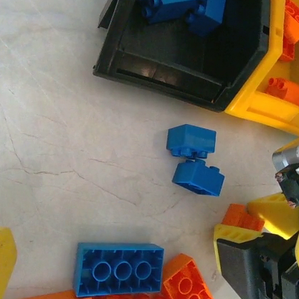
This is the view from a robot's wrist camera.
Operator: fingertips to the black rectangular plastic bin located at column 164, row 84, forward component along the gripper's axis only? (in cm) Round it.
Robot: 16 centimeters
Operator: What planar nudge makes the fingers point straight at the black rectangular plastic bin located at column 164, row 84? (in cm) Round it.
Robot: right: 1 centimeter, up: 1 centimeter
